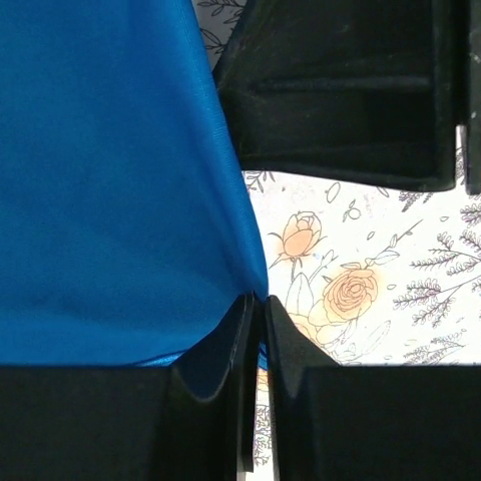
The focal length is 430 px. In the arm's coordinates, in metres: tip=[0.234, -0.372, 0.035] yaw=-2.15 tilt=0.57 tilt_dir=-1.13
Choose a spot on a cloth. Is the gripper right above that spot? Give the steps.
Cloth: pixel (49, 241)
Spot straight below the gripper: (252, 288)
Offset right in the picture: about -0.064 m
Offset up in the picture: about 0.023 m
Picture right, in the arm's axes = (cos(yaw), sin(yaw)) = (cos(-2.15), sin(-2.15)) = (-0.547, -0.837)
Picture up, in the arm's axes = (-sin(yaw), cos(yaw)) = (0.837, -0.547)
Move = offset right * picture right + offset up * picture up = -0.064 * (-0.547, -0.837) + 0.023 * (0.837, -0.547) = (0.054, 0.041) m
Target = tip + move = (0.234, -0.372) + (0.054, 0.041) = (0.288, -0.331) m
Distance to move = sqrt(0.054^2 + 0.041^2) = 0.068 m
Lined up (within 0.02 m)? 0.068 >= 0.02, so no
